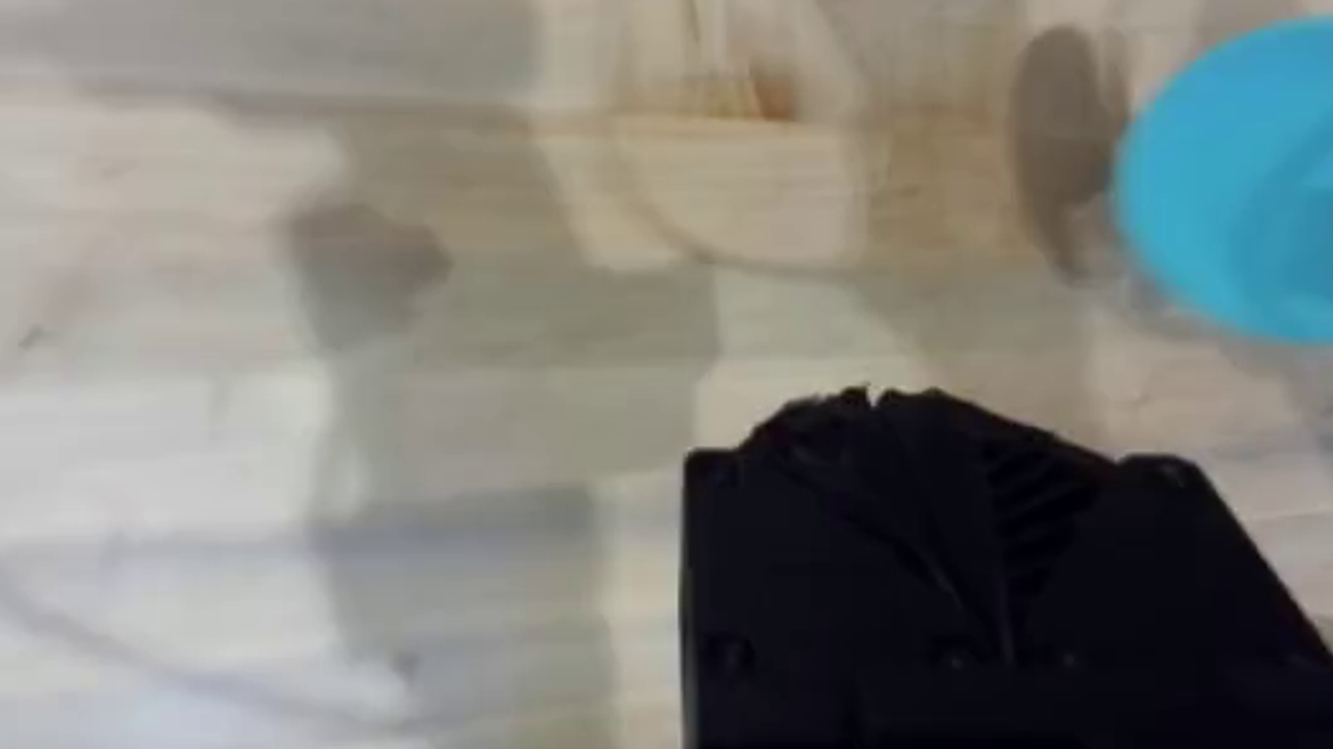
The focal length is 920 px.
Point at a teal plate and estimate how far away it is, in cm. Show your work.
Position in the image: (1291, 168)
Edges: (1294, 21), (1294, 341)
Size in the image = 341 - 21 = 320 px
Physical size ≈ 11.1 cm
Distance from the camera = focal length · physical size / size in the image = 920 · 11.1 / 320 = 31.9 cm
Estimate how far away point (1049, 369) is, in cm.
41.6
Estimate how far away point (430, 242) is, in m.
0.306
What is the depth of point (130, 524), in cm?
29.2
